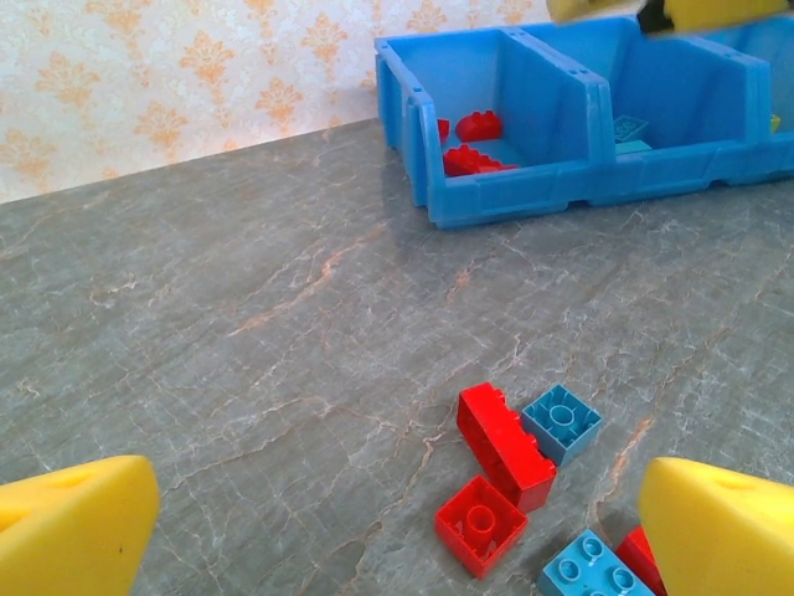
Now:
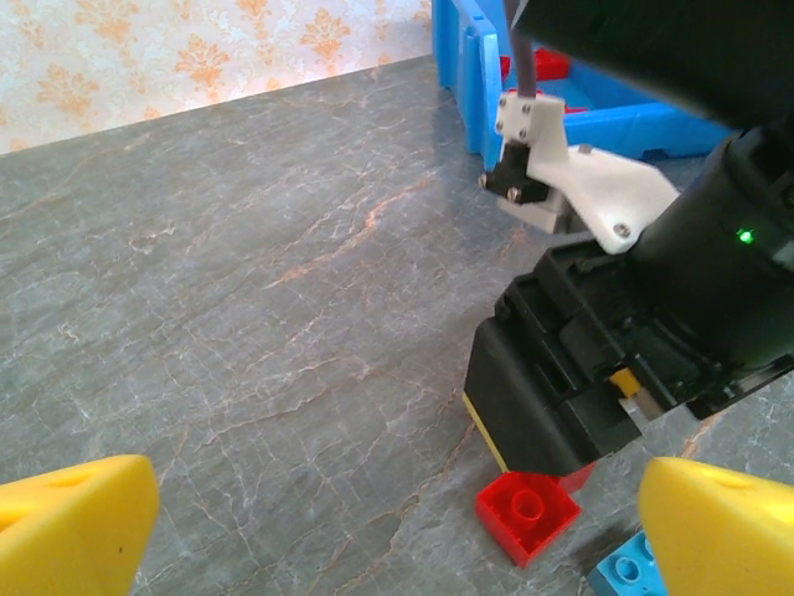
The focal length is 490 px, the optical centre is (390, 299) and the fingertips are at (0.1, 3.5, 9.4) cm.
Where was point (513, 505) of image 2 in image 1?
[468, 520]
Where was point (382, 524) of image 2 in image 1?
[348, 551]
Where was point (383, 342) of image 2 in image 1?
[343, 381]
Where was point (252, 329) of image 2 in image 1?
[216, 375]
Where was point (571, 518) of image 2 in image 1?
[519, 528]
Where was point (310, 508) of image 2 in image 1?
[278, 542]
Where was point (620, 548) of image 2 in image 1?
[562, 552]
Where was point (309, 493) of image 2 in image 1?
[277, 527]
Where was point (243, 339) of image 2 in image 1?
[208, 385]
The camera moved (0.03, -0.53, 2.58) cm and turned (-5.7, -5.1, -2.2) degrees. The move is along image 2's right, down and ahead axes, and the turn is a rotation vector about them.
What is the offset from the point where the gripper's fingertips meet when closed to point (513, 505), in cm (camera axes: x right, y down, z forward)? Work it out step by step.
In image 1: (468, 520)
Lens distortion: small
Without the rotation = (468, 520) rotated by (5.7, 5.1, 2.2) degrees = (502, 470)
Disparity in y = 470 - 505 = -35 px
Pixels from centre = 470 - 299 = 171 px
Depth = (focal length * move down - pixels from centre * move ahead) / disparity = (490 * (-0.53) - 171 * 2.58) / (-35) = (-259.7 - 441.18) / (-35) = -700.88 / (-35) = 20.0 cm
Right of the camera = (x - centre x) * depth / focal length = (513 - 390) * 20.0 / 490 = 5.0 cm
Down from the camera = (y - centre y) * depth / focal length = (505 - 299) * 20.0 / 490 = 8.4 cm
From the fingertips = (right, down, depth) - fingertips = (5.0, 8.4, 20.0) - (0.1, 3.5, 9.4) = (4.9, 4.9, 10.6) cm
Between the fingers? no
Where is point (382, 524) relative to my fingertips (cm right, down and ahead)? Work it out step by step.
In image 1: (348, 551)
Lens distortion: small
Without the rotation = (348, 551) rotated by (5.7, 5.1, 2.2) degrees = (384, 490)
Disparity in y = 490 - 524 = -34 px
Pixels from centre = 490 - 299 = 191 px
Depth = (focal length * move down - pixels from centre * move ahead) / disparity = (490 * (-0.53) - 191 * 2.58) / (-34) = (-259.7 - 492.78) / (-34) = -752.48 / (-34) = 22.1 cm
Right of the camera = (x - centre x) * depth / focal length = (382 - 390) * 22.1 / 490 = -0.4 cm
Down from the camera = (y - centre y) * depth / focal length = (524 - 299) * 22.1 / 490 = 10.1 cm
From the fingertips = (right, down, depth) - fingertips = (-0.4, 10.1, 22.1) - (0.1, 3.5, 9.4) = (-0.5, 6.6, 12.7) cm
Between the fingers? no
